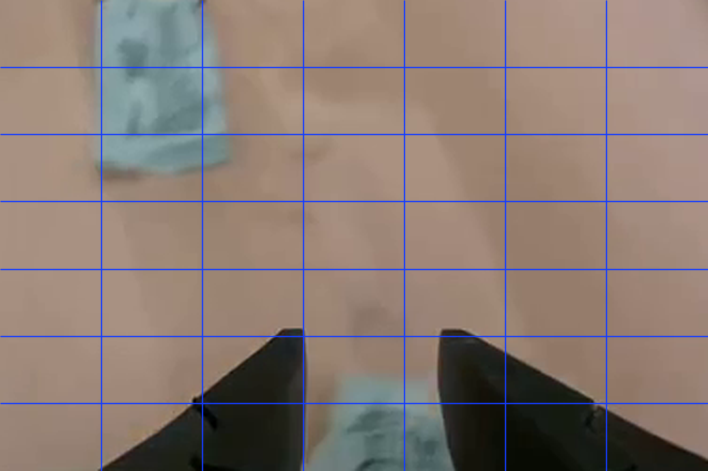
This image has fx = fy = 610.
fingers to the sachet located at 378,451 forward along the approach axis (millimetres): 24
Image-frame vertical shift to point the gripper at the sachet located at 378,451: down
